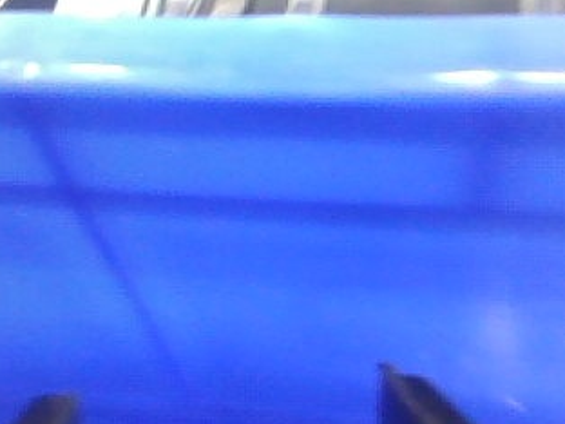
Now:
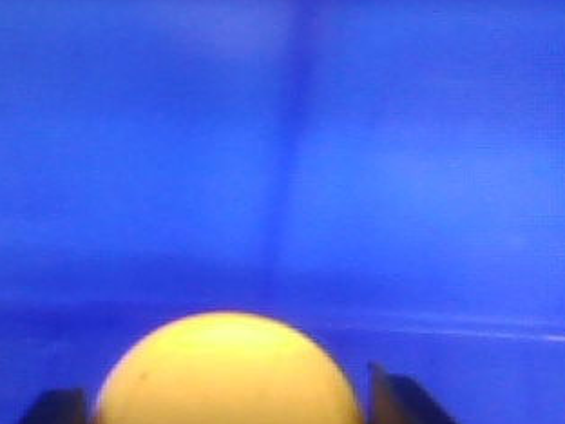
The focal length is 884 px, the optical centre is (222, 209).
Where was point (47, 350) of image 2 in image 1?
out of view
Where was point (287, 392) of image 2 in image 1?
out of view
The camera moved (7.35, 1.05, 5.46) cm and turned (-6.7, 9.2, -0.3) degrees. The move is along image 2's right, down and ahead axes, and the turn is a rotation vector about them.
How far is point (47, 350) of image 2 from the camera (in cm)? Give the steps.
Same point in image 1: out of view, so can't triangulate
Depth: about 19.6 cm
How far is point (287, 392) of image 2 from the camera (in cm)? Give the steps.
Same point in image 1: out of view, so can't triangulate
Depth: about 10.8 cm
